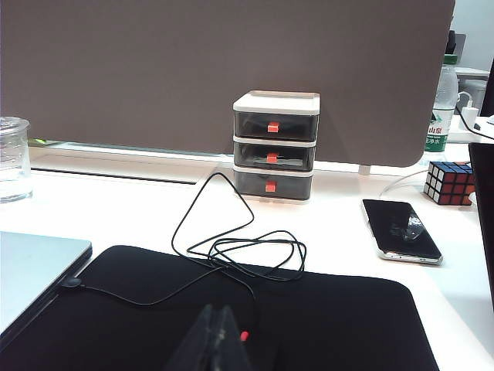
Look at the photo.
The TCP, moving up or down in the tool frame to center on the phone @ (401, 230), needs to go 22.5 cm down.
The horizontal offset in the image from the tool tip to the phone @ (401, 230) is 20.8 cm right.
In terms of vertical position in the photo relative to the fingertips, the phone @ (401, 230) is further up.
